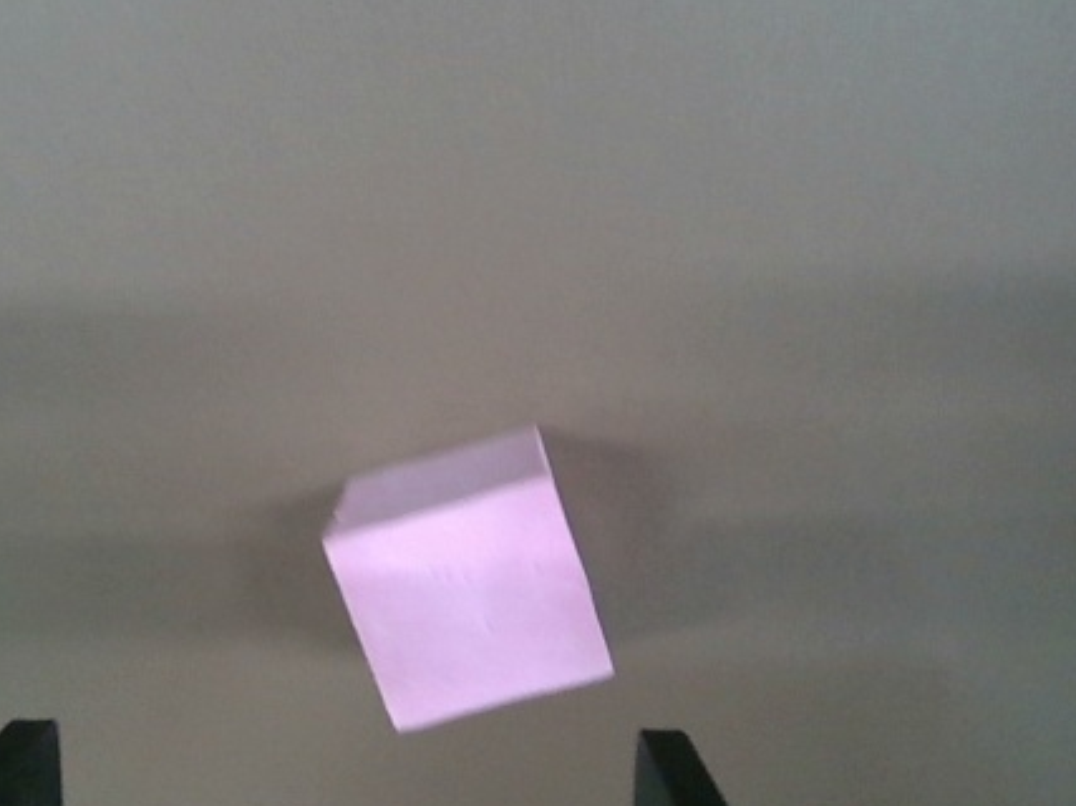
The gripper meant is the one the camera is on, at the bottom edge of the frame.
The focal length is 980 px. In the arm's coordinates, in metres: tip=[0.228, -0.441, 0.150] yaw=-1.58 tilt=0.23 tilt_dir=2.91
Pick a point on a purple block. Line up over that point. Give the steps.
Purple block: pixel (449, 550)
Where the gripper would land: (390, 527)
Gap right in the picture: about 0.016 m
Gap up in the picture: about -0.006 m
Picture right, in the arm's axes = (cos(yaw), sin(yaw)) = (cos(-1.58), sin(-1.58)) = (-0.009, -1.000)
Picture up, in the arm's axes = (-sin(yaw), cos(yaw)) = (1.000, -0.009)
Move = gap right * picture right + gap up * picture up = 0.016 * (-0.009, -1.000) + (-0.006) * (1.000, -0.009) = (-0.006, -0.016) m
Goal = tip + move = (0.228, -0.441) + (-0.006, -0.016) = (0.222, -0.457) m
Distance to move = sqrt((-0.006)^2 + (-0.016)^2) = 0.017 m
Lined up before moving (within 0.02 m)? 0.017 < 0.02, so yes
